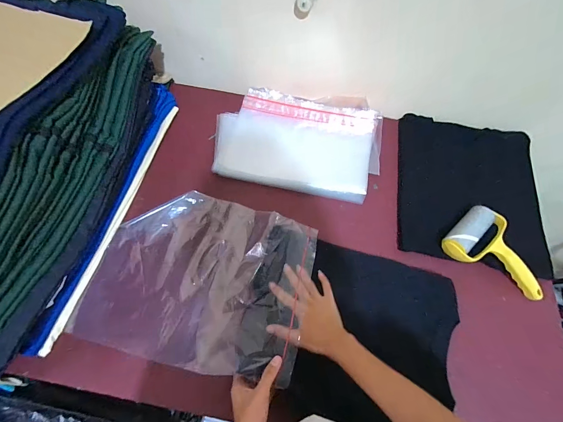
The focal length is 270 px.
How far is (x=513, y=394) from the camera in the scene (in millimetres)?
473

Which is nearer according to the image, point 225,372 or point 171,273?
point 225,372

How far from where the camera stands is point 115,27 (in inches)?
17.41

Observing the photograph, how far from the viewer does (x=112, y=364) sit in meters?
0.426

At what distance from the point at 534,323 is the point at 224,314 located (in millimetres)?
535

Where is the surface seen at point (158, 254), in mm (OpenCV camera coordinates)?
(-230, 81, 510)

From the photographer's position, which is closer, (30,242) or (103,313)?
(30,242)

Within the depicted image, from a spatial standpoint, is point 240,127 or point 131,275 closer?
point 131,275

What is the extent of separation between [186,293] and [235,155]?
11.33 inches

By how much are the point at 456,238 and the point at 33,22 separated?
2.962ft

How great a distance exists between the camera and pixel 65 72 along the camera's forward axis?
37.6 cm

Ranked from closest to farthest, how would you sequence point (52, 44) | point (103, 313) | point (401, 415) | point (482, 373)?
1. point (401, 415)
2. point (103, 313)
3. point (482, 373)
4. point (52, 44)

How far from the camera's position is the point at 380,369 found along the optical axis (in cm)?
37.6

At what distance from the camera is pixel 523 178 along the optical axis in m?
0.593

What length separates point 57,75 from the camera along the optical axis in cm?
36.7

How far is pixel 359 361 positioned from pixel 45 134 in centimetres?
52.6

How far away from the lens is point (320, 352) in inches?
15.62

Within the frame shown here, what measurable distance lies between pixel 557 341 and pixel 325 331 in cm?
40.0

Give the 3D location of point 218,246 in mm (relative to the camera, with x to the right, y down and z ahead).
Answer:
(-117, 66, 508)

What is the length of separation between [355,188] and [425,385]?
1.149 feet

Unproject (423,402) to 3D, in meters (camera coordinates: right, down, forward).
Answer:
(0.176, 0.238, 0.342)

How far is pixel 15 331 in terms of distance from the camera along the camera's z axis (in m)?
0.349

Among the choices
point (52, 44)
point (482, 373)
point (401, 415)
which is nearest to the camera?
point (401, 415)
